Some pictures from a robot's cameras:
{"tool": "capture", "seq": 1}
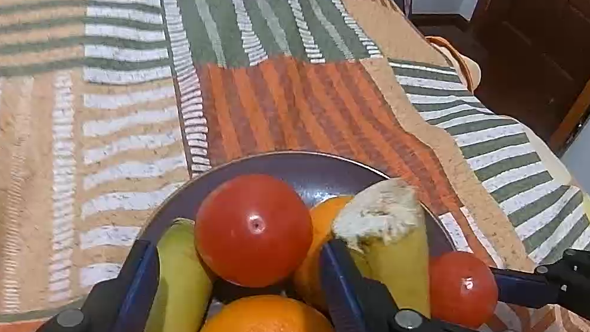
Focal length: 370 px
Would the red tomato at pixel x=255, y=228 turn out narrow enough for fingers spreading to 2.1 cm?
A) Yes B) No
B)
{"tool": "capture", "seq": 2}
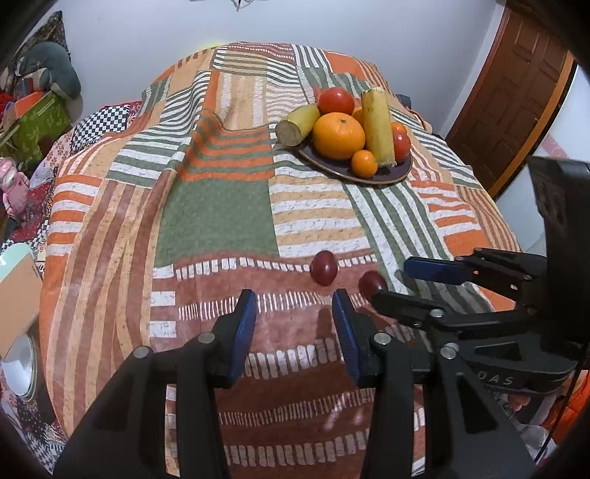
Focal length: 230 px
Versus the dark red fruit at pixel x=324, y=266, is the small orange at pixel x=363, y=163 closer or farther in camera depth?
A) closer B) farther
B)
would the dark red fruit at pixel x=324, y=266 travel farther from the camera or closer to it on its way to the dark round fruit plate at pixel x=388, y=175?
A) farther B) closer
A)
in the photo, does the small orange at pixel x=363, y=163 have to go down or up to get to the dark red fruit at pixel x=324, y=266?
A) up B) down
B)
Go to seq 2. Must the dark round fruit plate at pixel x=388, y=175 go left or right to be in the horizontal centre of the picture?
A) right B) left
B)
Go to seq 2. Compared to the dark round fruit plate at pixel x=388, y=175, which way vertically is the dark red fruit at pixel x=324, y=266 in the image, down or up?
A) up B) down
B)
